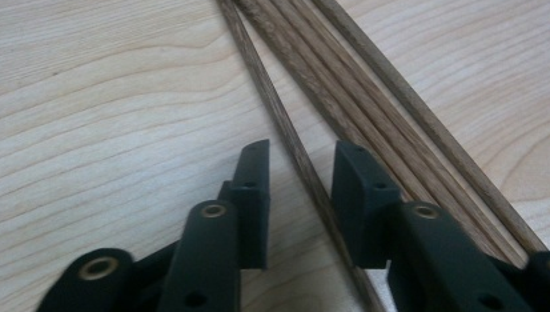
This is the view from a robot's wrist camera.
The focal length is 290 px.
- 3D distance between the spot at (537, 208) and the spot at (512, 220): 2.9 centimetres.
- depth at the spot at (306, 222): 10.8 centimetres.
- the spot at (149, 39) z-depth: 13.8 centimetres.
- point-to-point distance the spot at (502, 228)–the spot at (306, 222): 6.5 centimetres.
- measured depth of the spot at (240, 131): 12.1 centimetres.
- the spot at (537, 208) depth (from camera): 11.2 centimetres.
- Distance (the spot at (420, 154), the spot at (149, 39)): 13.2 centimetres.
